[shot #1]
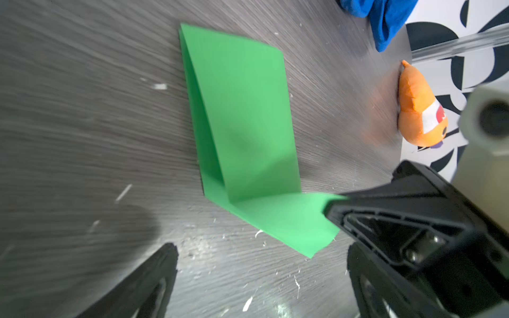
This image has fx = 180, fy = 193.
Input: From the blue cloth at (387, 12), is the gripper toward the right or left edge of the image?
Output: Left
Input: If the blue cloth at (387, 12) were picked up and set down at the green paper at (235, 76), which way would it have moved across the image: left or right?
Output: Left
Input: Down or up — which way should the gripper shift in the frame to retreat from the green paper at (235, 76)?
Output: Down
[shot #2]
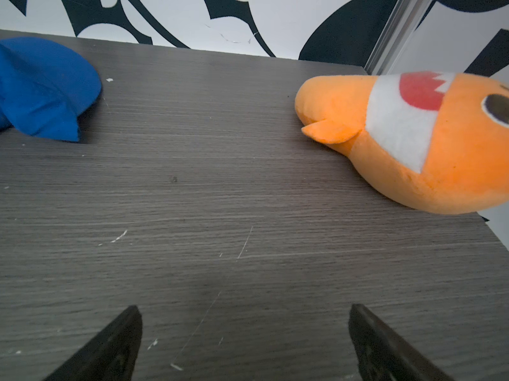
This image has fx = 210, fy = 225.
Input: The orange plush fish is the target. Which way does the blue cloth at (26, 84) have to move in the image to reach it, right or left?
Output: Right
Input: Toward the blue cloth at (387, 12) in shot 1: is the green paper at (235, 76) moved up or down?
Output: Up
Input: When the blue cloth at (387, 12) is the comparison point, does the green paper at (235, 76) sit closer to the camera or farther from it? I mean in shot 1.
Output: Closer
